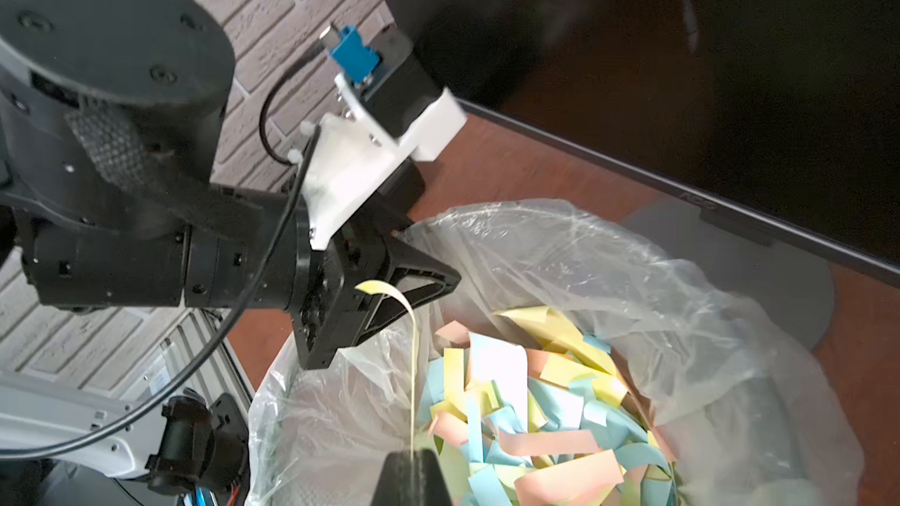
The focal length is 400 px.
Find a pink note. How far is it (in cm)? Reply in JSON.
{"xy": [563, 441], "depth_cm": 26.5}
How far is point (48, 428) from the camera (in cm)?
36.6
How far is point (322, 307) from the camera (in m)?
0.19
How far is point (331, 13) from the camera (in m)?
0.69
